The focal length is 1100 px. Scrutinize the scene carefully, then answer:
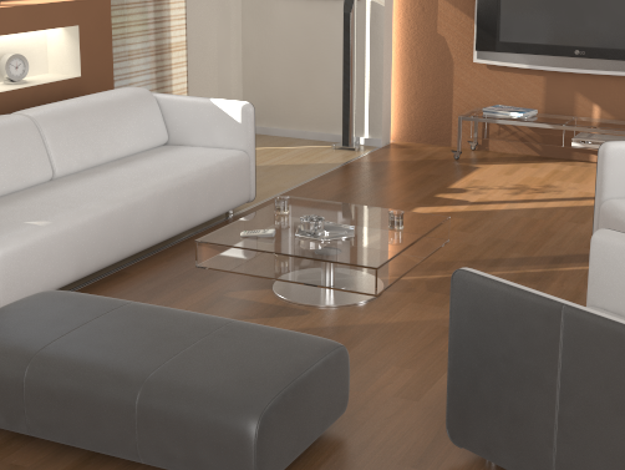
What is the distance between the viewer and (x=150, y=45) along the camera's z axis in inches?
301

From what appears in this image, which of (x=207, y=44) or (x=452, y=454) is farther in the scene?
(x=207, y=44)

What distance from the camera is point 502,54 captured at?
26.3 feet

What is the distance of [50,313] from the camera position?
4.01 metres

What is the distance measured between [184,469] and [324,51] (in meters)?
5.47

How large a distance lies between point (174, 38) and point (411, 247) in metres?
3.57

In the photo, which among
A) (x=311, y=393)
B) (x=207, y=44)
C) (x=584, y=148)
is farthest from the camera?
(x=207, y=44)

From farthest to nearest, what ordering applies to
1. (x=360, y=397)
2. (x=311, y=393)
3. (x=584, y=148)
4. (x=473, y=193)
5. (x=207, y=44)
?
(x=207, y=44) > (x=584, y=148) > (x=473, y=193) > (x=360, y=397) > (x=311, y=393)

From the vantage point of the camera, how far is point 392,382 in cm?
427

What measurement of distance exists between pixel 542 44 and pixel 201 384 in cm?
517

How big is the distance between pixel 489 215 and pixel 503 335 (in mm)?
3245

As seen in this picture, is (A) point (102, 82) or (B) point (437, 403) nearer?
(B) point (437, 403)

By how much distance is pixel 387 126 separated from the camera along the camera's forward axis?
27.9 ft

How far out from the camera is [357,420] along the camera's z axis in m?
3.95

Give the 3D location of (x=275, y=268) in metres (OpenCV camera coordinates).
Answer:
(-0.16, 0.15, 5.03)

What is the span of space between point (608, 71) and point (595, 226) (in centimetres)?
252

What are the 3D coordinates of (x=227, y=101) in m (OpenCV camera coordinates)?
(-0.50, -0.79, 6.51)

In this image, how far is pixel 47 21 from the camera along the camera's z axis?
6.57 m

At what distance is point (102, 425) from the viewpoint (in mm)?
3547

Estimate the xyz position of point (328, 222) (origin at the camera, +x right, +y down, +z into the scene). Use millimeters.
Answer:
(76, -61, 5292)

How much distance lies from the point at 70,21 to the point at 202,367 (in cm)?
380

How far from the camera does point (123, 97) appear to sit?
645cm

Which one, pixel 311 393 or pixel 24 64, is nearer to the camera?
pixel 311 393
